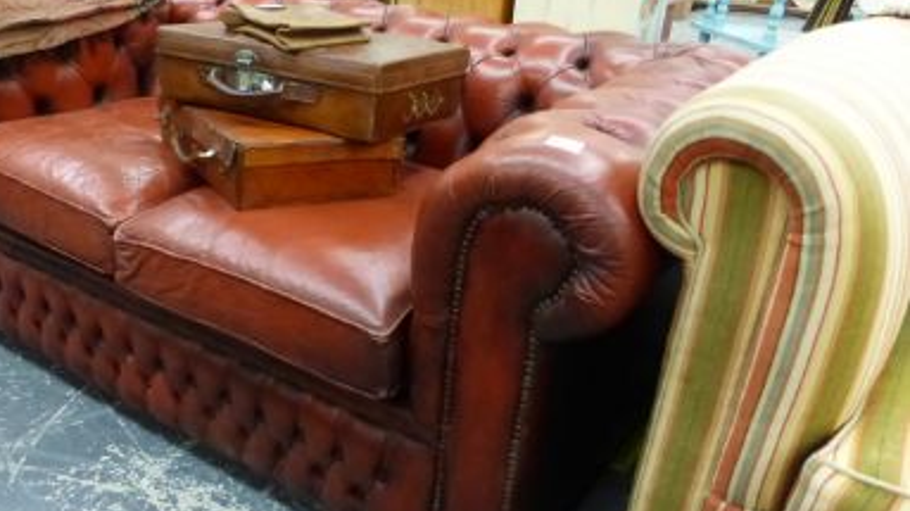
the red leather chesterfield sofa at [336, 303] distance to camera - 185.7cm
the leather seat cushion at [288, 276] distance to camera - 191.2cm
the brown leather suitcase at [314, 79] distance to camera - 210.3cm
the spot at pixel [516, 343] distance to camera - 170.6cm
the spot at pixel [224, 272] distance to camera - 197.6cm
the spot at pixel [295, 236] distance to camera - 198.5cm
